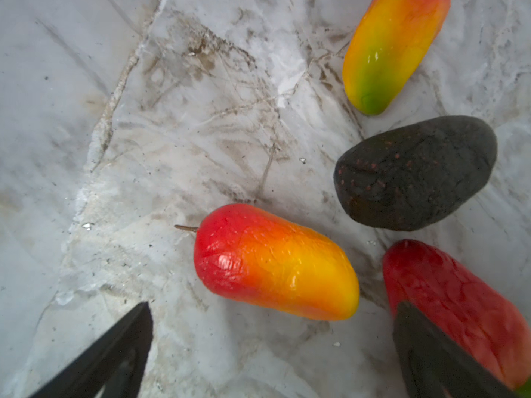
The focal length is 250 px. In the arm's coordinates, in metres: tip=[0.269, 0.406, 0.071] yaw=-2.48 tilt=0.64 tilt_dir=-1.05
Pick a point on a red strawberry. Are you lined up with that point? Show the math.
Red strawberry: at (479, 319)
Where the gripper would land, going straight down: (267, 299)
Offset right in the image ≈ 0.097 m
Offset up in the image ≈ -0.010 m
Image right, in the arm's axes = (cos(yaw), sin(yaw)) = (cos(-2.48), sin(-2.48)) = (-0.789, -0.614)
Image up, in the arm's axes = (-sin(yaw), cos(yaw)) = (0.614, -0.789)
Move = offset right × image right + offset up × image up = 0.097 × (-0.789, -0.614) + (-0.010) × (0.614, -0.789) = (-0.083, -0.052) m
Goal = tip + move = (0.269, 0.406) + (-0.083, -0.052) = (0.186, 0.354) m
Length of the move = √((-0.083)² + (-0.052)²) = 0.098 m
Lined up (within 0.02 m)? 0.098 ≥ 0.02, so no
